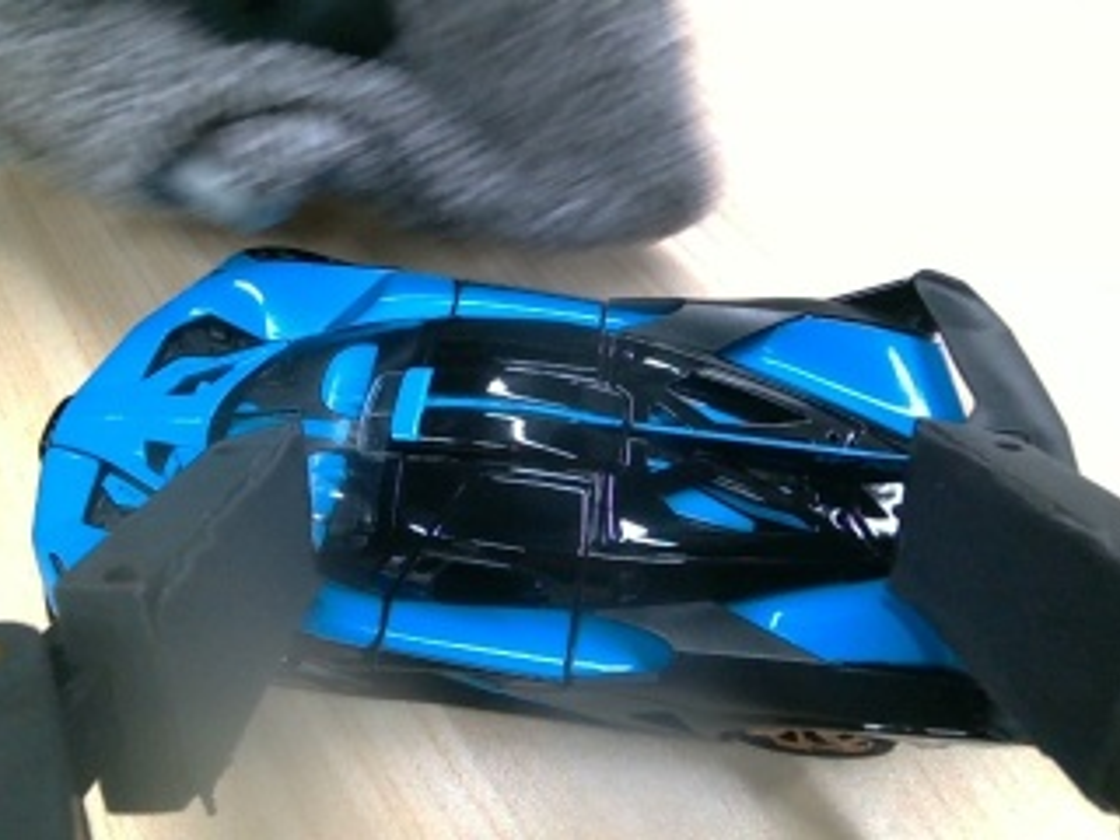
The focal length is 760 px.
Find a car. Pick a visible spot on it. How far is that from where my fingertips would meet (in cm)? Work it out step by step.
Where the fingertips would meet: at (598, 463), depth ≈ 11.2 cm
Car: at (607, 467), depth ≈ 10.0 cm
Forward = object depth - fingertip depth = 10.0 - 11.2 = -1.2 cm
Right of the fingertips ≈ 0.0 cm
Down from the fingertips ≈ 0.0 cm
Distance = √(forward² + right² + down²) = √((-1.2)² + 0.0² + 0.0²) = 1.2 cm
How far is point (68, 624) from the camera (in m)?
0.061
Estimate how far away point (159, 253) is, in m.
0.163
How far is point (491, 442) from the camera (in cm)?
10.1
